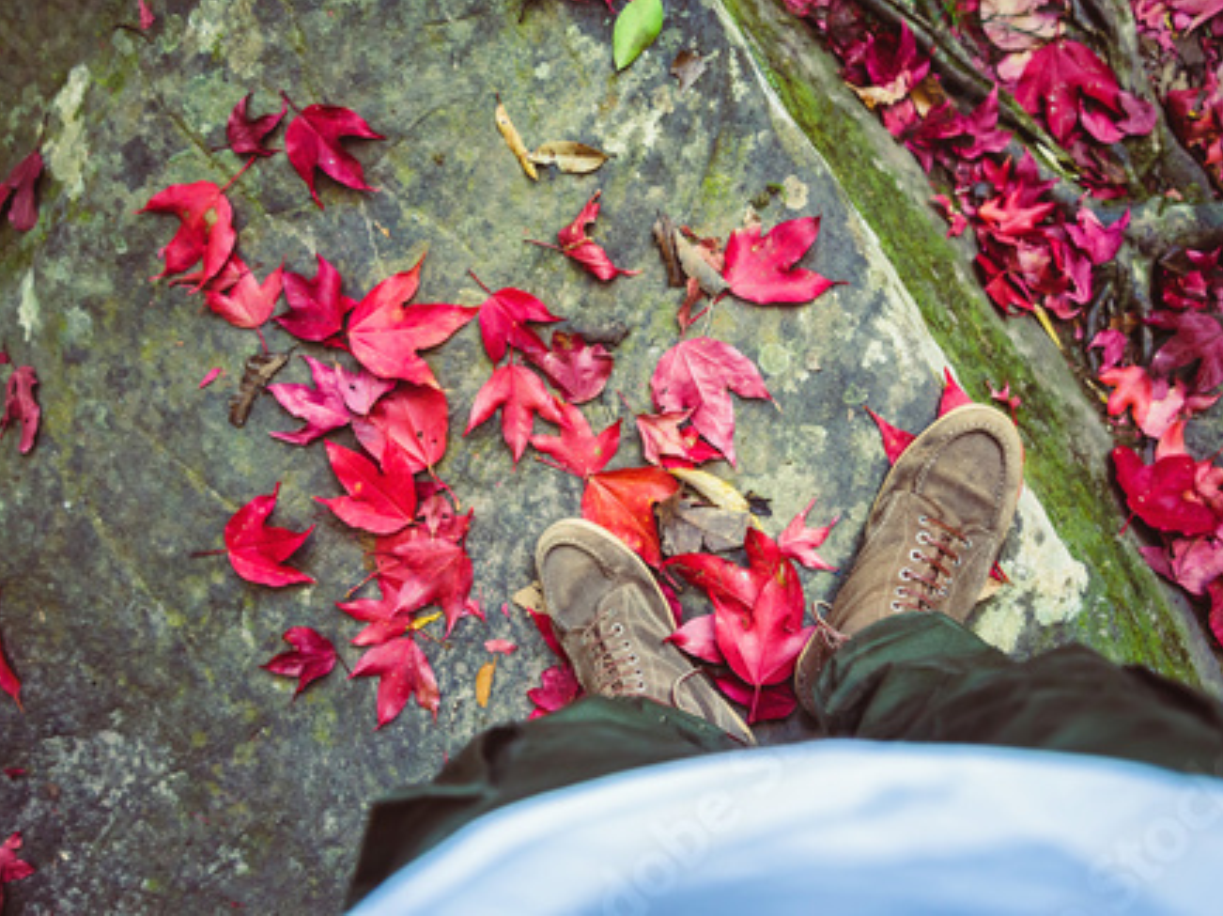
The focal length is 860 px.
Input: How wide does the brown leather shoe at <928, 531> measure?
A: 10.5 centimetres B: 6.4 centimetres
Output: A
Input: Please tell me the depth of the brown leather shoe at <928, 531> as seen from the camera.
A: 67.8 centimetres B: 45.4 centimetres C: 151.3 centimetres D: 101.3 centimetres
Output: A
Input: At what distance from the camera does the shoe lace at <931, 565> appear?
A: 67.6 centimetres B: 33.7 centimetres C: 16.8 centimetres D: 8.4 centimetres
Output: A
Input: how long is the thing, the brown leather shoe at <928, 531>
A: 10.5 centimetres B: 17.0 centimetres C: 27.7 centimetres
Output: C
